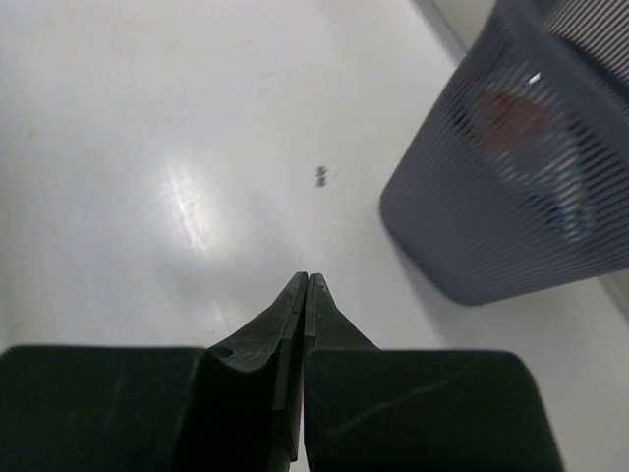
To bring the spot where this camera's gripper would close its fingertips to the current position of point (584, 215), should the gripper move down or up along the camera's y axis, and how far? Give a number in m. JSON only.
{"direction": "up", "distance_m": 0.031}

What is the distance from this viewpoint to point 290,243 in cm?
45.3

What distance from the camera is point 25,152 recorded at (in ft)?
1.388

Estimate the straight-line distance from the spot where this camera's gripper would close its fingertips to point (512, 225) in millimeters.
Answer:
233

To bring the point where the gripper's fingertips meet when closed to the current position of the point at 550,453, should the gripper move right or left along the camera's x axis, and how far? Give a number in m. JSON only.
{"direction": "right", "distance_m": 0.023}

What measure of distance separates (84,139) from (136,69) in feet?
0.398

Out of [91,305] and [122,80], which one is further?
[122,80]

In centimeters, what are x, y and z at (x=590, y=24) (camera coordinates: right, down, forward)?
(26.1, -20.4, 37.3)

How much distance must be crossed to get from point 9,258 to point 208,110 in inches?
10.77

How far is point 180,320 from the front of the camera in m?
0.393

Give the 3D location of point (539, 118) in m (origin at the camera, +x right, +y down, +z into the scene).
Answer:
(0.142, -0.076, 0.252)

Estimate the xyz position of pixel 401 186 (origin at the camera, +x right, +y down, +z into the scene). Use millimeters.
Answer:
(87, -52, 430)

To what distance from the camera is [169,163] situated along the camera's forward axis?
18.00 inches

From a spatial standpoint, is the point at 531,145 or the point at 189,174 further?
the point at 189,174

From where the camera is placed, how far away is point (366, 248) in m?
0.473

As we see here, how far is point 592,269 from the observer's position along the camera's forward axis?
298mm

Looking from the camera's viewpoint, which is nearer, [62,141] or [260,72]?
[62,141]

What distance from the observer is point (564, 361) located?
0.475 meters

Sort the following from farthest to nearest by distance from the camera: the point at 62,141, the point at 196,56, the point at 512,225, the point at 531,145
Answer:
the point at 196,56, the point at 62,141, the point at 512,225, the point at 531,145

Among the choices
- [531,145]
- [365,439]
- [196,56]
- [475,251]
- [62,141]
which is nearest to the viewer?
[365,439]

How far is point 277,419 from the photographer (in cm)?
5.8

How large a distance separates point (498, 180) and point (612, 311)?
0.371m

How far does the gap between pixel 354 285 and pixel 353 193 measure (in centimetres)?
12.3

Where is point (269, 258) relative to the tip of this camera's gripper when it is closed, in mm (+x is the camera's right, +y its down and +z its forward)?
(-55, 9, 291)

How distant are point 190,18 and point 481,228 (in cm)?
49.8

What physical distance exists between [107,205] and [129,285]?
0.097m

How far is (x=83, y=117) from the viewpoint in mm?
455
